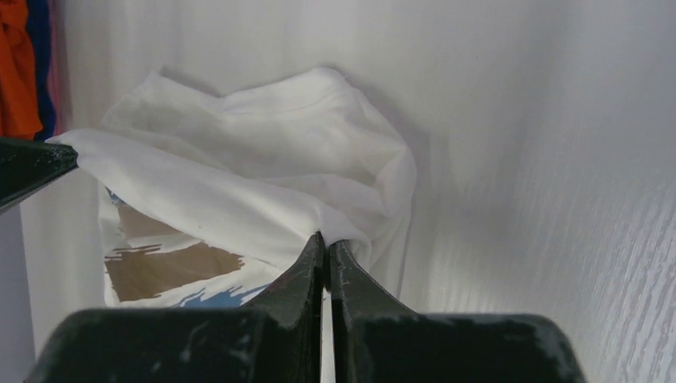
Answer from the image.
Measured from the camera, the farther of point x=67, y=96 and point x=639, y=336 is point x=67, y=96.
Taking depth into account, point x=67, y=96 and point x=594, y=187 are 479mm apart.
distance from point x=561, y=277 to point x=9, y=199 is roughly 318mm
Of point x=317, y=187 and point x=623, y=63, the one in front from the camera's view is point x=623, y=63.
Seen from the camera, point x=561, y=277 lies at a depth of 138mm.
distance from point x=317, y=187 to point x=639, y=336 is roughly 143mm
